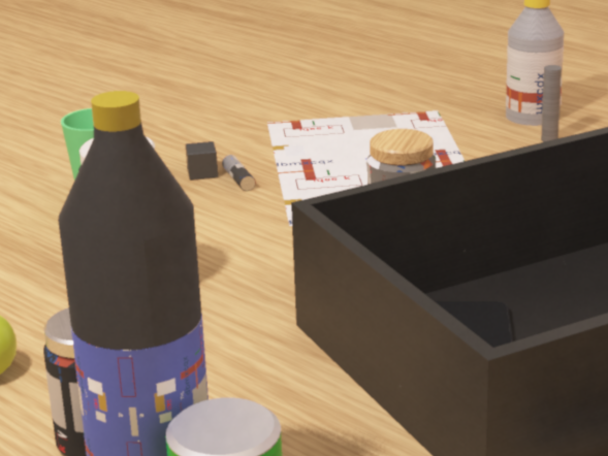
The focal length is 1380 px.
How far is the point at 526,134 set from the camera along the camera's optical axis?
1.615 metres

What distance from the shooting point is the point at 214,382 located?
3.756 feet

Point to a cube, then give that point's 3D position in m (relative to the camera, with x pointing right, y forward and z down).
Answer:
[201, 160], at (-0.112, 1.518, -0.074)

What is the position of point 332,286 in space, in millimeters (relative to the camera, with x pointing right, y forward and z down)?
(24, 1135, 48)

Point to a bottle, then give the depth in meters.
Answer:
(131,292), 0.872 meters

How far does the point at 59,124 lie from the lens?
5.573ft

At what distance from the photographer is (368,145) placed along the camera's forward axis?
5.248 ft

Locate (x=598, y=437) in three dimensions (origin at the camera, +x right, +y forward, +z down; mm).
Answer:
(215, 1010, 154)

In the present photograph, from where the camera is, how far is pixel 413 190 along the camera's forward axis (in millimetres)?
1214

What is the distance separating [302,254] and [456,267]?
17.0 cm

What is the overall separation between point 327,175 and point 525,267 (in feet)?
0.991

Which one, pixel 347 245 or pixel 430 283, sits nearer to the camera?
pixel 347 245

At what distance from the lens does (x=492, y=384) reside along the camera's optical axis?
3.087 feet

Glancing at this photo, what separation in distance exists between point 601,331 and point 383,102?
0.799 metres

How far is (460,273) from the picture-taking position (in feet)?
4.183

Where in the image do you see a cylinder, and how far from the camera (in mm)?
(551, 102), 1566 mm

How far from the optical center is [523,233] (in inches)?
50.86

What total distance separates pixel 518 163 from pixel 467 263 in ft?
0.339
